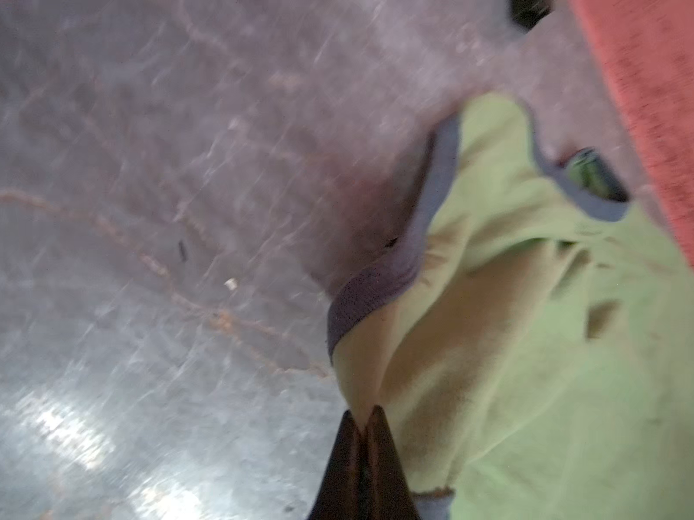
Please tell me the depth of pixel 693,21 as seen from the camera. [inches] 11.9 in
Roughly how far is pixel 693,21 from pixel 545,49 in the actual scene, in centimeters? 16.9 cm
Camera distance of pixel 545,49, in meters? 0.310 m
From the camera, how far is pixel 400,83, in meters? 0.227 m
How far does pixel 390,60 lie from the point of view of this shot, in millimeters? 225 mm
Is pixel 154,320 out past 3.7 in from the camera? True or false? true
